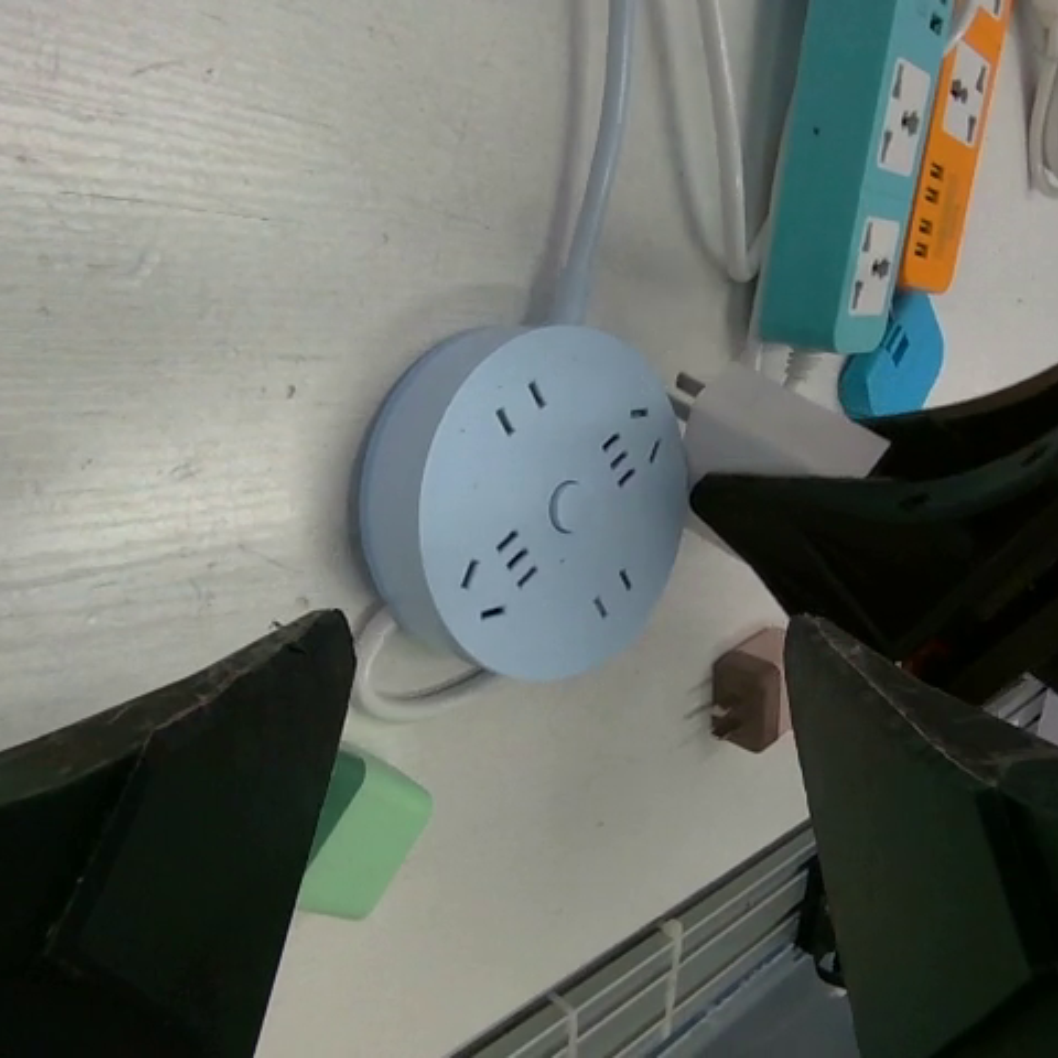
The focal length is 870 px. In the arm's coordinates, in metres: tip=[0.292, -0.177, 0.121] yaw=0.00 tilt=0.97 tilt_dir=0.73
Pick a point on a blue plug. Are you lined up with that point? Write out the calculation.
Blue plug: at (889, 380)
Going straight down, the gripper lands at: (275, 521)
Gap right in the picture ≈ 0.288 m
Gap up in the picture ≈ 0.011 m
Picture right, in the arm's axes = (cos(yaw), sin(yaw)) = (cos(0.00), sin(0.00)) = (1.000, 0.000)
Picture up, in the arm's axes = (-sin(yaw), cos(yaw)) = (0.000, 1.000)
Move = gap right * picture right + gap up * picture up = 0.288 * (1.000, 0.000) + 0.011 * (0.000, 1.000) = (0.288, 0.011) m
Target = tip + move = (0.292, -0.177) + (0.288, 0.011) = (0.580, -0.166) m
Length of the move = sqrt(0.288^2 + 0.011^2) = 0.288 m
Lined up (within 0.02 m)? 0.288 >= 0.02, so no
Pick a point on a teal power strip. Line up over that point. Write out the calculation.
Teal power strip: at (869, 56)
Going straight down, the gripper lands at: (275, 521)
Gap right in the picture ≈ 0.186 m
Gap up in the picture ≈ 0.125 m
Picture right, in the arm's axes = (cos(yaw), sin(yaw)) = (cos(0.00), sin(0.00)) = (1.000, 0.000)
Picture up, in the arm's axes = (-sin(yaw), cos(yaw)) = (0.000, 1.000)
Move = gap right * picture right + gap up * picture up = 0.186 * (1.000, 0.000) + 0.125 * (0.000, 1.000) = (0.186, 0.125) m
Target = tip + move = (0.292, -0.177) + (0.186, 0.125) = (0.478, -0.052) m
Length of the move = sqrt(0.186^2 + 0.125^2) = 0.224 m
Lined up before the move (within 0.02 m)? 0.224 >= 0.02, so no
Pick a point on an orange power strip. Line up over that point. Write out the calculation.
Orange power strip: at (973, 65)
Going straight down, the gripper lands at: (275, 521)
Gap right in the picture ≈ 0.293 m
Gap up in the picture ≈ 0.140 m
Picture right, in the arm's axes = (cos(yaw), sin(yaw)) = (cos(0.00), sin(0.00)) = (1.000, 0.000)
Picture up, in the arm's axes = (-sin(yaw), cos(yaw)) = (0.000, 1.000)
Move = gap right * picture right + gap up * picture up = 0.293 * (1.000, 0.000) + 0.140 * (0.000, 1.000) = (0.293, 0.140) m
Target = tip + move = (0.292, -0.177) + (0.293, 0.140) = (0.585, -0.037) m
Length of the move = sqrt(0.293^2 + 0.140^2) = 0.325 m
Lined up before the move (within 0.02 m)? 0.325 >= 0.02, so no
